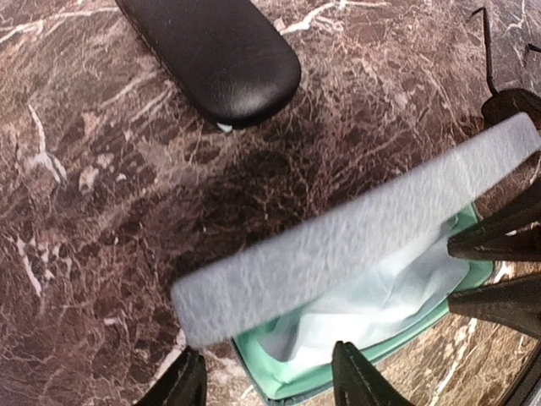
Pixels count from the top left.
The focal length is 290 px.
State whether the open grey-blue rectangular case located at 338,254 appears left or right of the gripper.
right
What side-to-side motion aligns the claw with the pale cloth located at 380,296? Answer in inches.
right 2 in
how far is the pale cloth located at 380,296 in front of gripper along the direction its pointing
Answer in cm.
4 cm
